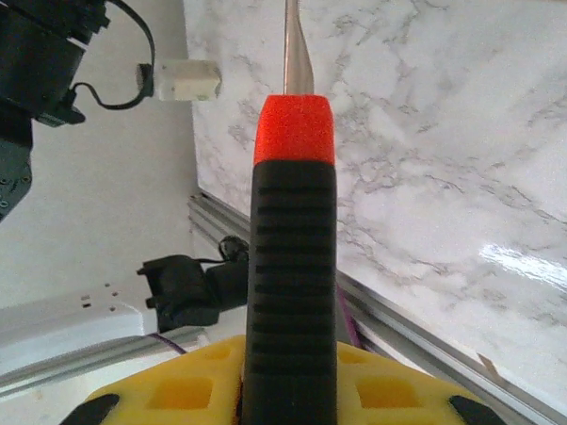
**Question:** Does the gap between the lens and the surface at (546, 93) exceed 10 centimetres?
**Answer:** Yes.

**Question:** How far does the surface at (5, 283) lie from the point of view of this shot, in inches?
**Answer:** About 24.5 inches from the camera.

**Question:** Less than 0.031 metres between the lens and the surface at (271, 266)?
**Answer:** No.

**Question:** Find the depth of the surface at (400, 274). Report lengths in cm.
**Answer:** Depth: 28.5 centimetres.

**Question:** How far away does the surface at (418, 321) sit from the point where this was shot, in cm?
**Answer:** Looks like 28.5 centimetres.

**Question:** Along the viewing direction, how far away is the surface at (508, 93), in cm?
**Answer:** Close to 19.5 centimetres.

